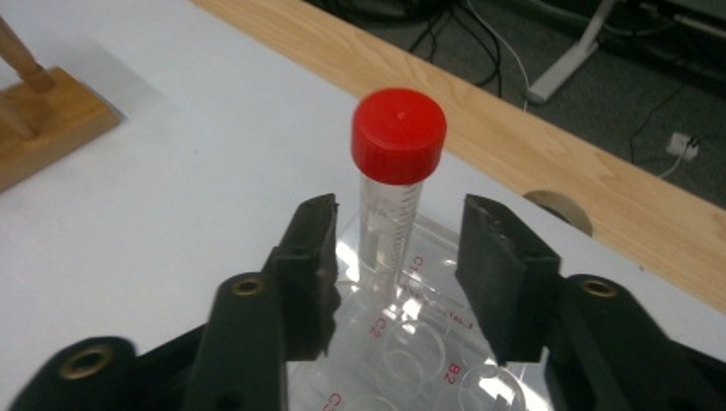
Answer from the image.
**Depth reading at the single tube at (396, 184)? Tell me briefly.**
8.4 centimeters.

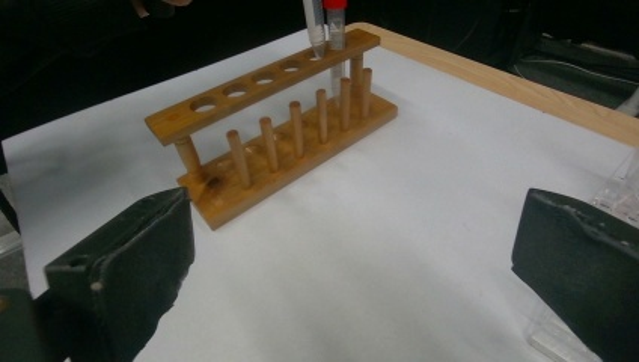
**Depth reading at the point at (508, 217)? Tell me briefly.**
27.4 centimeters.

